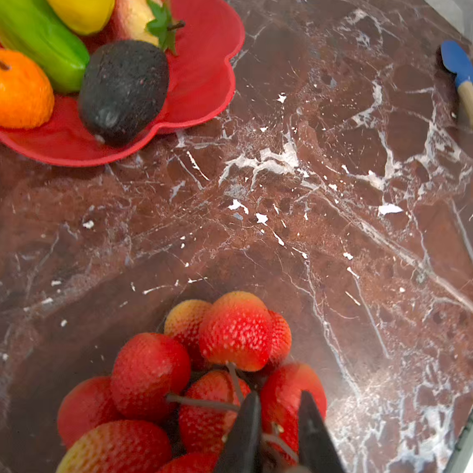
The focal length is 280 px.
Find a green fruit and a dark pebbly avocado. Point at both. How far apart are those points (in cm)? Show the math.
Green fruit: at (22, 21), depth ≈ 19.9 cm
Dark pebbly avocado: at (125, 82), depth ≈ 19.8 cm
Offset across the image ≈ 8.4 cm
Depth offset = 19.9 - 19.8 = 0.1 cm
Straight-line distance = sqrt(offset across the image^2 + depth offset^2) = sqrt(8.4^2 + 0.1^2) = 8.4 cm
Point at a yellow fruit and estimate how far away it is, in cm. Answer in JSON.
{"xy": [89, 15], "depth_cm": 20.1}
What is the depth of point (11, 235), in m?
0.19
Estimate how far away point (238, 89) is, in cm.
29.3
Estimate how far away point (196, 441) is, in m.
0.12
